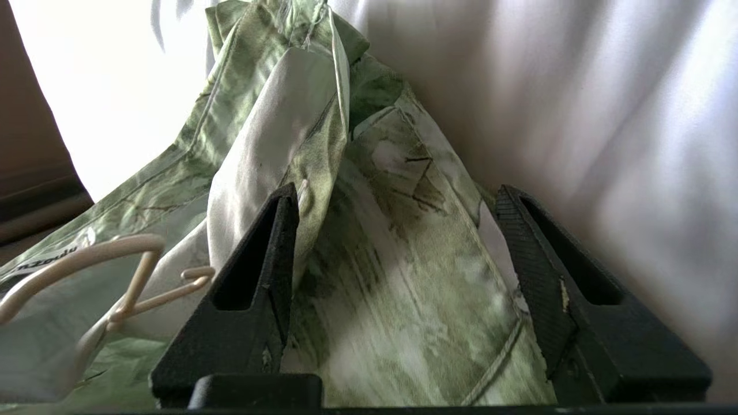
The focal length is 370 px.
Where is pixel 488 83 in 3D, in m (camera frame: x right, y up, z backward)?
(0.046, 0.049, -0.145)

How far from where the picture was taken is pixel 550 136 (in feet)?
0.457

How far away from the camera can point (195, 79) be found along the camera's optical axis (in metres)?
0.282

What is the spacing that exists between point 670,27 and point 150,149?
43.4 cm

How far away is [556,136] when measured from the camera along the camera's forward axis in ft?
0.453

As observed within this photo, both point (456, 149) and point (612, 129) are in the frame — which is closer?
point (612, 129)

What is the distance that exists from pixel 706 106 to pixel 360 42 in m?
0.117

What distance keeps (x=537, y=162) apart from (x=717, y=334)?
0.085 m

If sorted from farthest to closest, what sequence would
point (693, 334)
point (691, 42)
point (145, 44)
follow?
point (145, 44)
point (693, 334)
point (691, 42)

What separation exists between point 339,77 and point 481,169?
2.85 inches

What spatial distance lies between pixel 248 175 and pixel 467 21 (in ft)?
0.337

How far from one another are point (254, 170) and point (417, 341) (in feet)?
0.302

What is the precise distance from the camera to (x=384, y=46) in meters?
0.166

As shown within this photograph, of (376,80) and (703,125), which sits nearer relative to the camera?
(703,125)

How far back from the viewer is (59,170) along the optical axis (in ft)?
3.717

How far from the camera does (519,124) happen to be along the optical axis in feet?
0.474

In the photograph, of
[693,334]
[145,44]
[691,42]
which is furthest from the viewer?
[145,44]

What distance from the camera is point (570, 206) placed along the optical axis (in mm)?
145

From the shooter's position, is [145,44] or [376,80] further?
[145,44]

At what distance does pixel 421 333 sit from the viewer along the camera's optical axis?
0.475 ft

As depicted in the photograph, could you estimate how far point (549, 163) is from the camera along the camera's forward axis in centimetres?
14.3

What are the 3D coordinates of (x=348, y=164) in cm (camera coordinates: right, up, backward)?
(-1.0, 1.9, -15.7)

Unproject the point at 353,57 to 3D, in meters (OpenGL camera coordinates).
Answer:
(-0.008, 0.061, -0.149)
